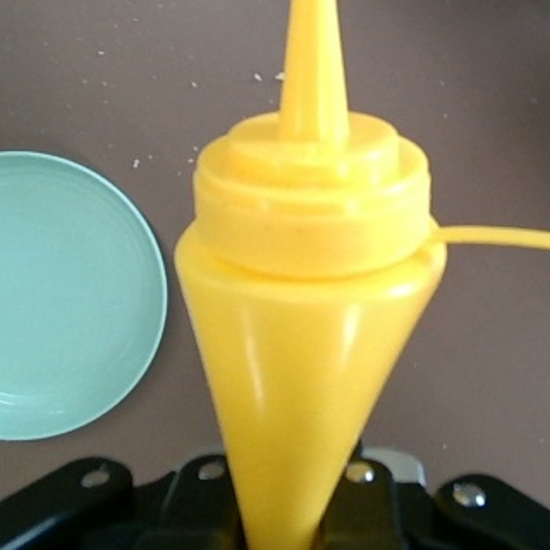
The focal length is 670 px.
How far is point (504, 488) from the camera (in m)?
0.112
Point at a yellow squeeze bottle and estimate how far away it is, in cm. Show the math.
Pixel: (310, 256)
Endpoints: (191, 225), (414, 324)
Size in the image = √((414 − 191)² + (324 − 225)²) = 244 px
Real size ≈ 4.0 cm
Depth = focal length × real size / size in the image = 670 × 4.0 / 244 = 11.0 cm
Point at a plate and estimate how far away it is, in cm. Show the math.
Pixel: (14, 277)
Endpoints: (15, 152), (15, 439)
Size in the image = 439 − 152 = 287 px
Real size ≈ 19.8 cm
Depth = focal length × real size / size in the image = 670 × 19.8 / 287 = 46.2 cm
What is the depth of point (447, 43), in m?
0.504
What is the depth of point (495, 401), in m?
0.518
